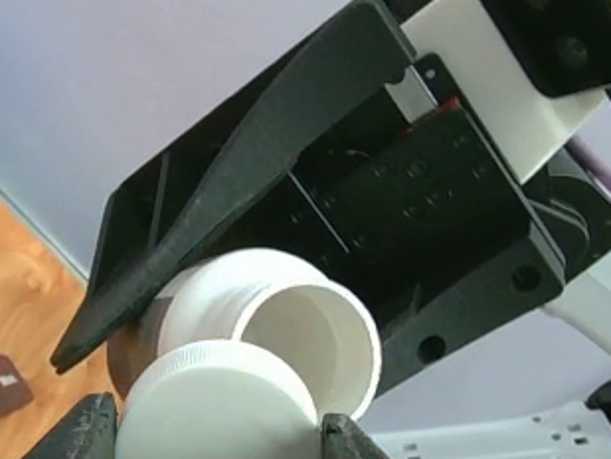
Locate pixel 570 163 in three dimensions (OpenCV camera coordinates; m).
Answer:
(0.106, -0.026, 0.328)

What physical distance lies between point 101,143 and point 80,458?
66.6 centimetres

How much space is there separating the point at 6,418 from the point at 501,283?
1.314ft

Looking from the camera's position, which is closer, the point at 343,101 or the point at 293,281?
the point at 293,281

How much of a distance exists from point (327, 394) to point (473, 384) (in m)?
0.662

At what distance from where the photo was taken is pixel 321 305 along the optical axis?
16.8 centimetres

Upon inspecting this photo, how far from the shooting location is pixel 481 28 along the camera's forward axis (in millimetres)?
223

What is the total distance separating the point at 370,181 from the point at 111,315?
0.287 ft

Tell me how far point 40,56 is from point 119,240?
0.559 m

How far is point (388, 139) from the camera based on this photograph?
0.231m

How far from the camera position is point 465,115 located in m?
0.218

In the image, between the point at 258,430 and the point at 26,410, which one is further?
the point at 26,410

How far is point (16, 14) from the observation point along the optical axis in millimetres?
710

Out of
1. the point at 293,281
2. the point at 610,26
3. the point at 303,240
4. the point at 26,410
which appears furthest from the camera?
the point at 26,410

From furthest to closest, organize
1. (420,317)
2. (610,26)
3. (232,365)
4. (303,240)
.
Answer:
(303,240) > (420,317) > (610,26) > (232,365)

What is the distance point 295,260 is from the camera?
0.596 ft

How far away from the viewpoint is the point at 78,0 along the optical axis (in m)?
0.703

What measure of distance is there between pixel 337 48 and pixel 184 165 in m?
0.056

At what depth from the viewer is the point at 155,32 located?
2.317 feet

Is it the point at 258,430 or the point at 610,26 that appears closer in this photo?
the point at 258,430

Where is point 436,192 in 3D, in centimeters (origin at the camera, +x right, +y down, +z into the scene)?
(3.7, -1.0, 23.0)

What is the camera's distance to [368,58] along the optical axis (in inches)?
8.06

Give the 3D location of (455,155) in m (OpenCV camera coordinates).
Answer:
(0.041, -0.020, 0.224)
